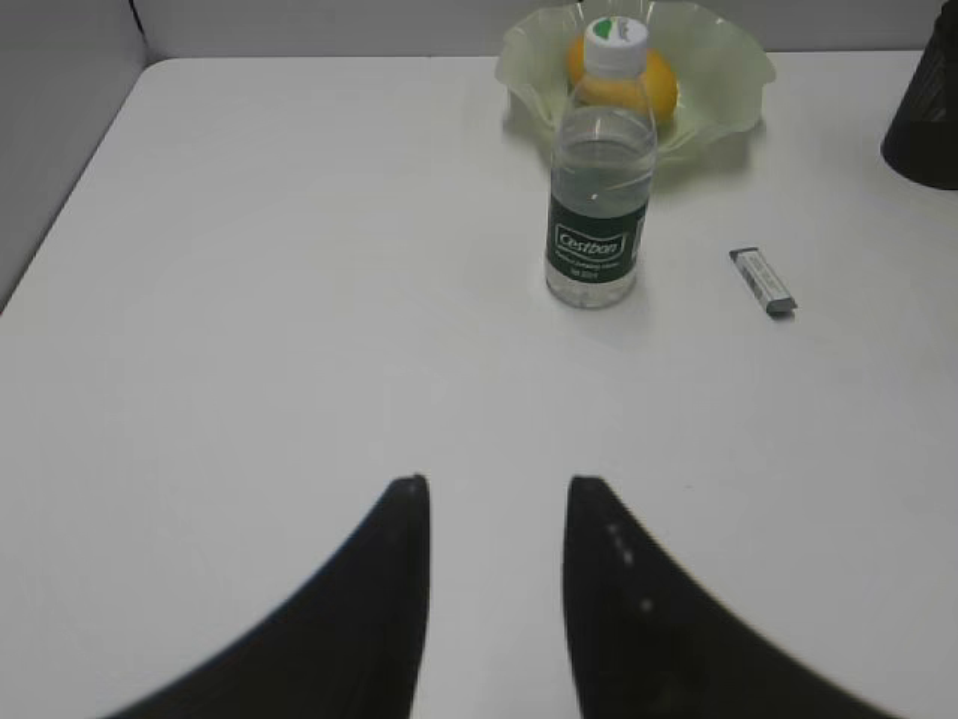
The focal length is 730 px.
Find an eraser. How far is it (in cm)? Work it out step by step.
Location: (764, 283)
Opposite edges: (741, 249), (788, 319)
Size in the image = sqrt((788 - 741)^2 + (319 - 249)^2) = 84 px
Actual size: about 5.7 cm
Depth = focal length * actual size / size in the image = 730 * 5.7 / 84 = 49.5 cm
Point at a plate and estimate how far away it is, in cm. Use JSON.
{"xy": [726, 83], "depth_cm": 59.9}
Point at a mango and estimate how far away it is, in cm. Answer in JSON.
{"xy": [659, 83], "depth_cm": 57.3}
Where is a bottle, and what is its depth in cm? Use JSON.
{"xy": [599, 180], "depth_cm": 40.1}
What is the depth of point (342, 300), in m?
0.481
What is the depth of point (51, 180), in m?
0.533
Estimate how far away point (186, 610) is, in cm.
34.8
